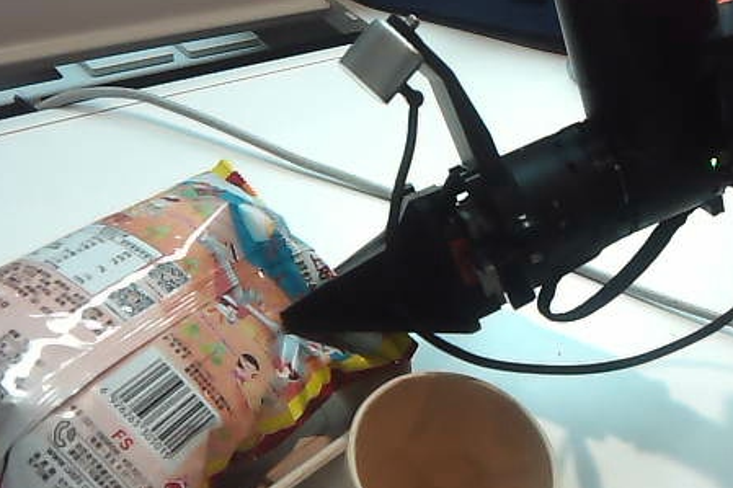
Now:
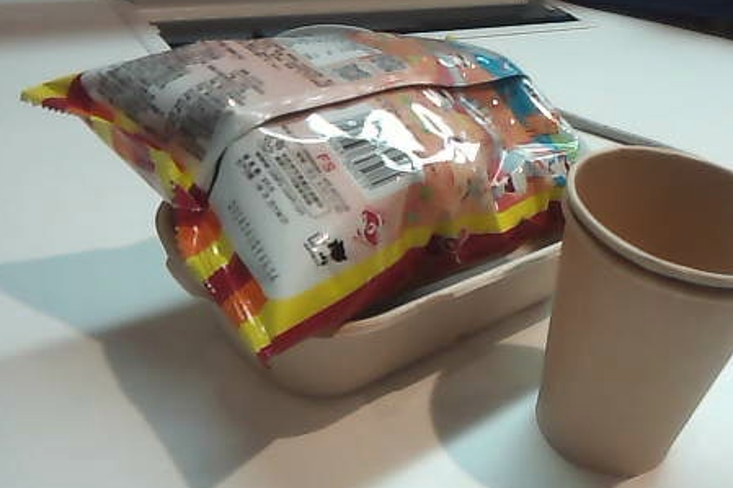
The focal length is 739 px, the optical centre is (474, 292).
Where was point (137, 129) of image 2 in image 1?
out of view
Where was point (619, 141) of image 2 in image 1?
hidden
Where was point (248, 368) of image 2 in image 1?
out of view
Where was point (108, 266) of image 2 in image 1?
out of view
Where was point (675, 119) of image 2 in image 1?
hidden
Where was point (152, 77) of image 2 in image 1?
out of view
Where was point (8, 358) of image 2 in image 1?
out of view
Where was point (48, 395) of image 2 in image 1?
out of view
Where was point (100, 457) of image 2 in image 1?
out of view
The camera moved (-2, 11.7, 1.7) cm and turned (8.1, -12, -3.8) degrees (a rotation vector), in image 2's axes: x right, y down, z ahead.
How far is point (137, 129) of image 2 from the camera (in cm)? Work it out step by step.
In image 1: out of view, so can't triangulate
Depth by eye: about 24.7 cm
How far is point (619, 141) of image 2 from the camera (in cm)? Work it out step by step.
In image 1: hidden, so can't triangulate
Depth by eye: about 50.2 cm
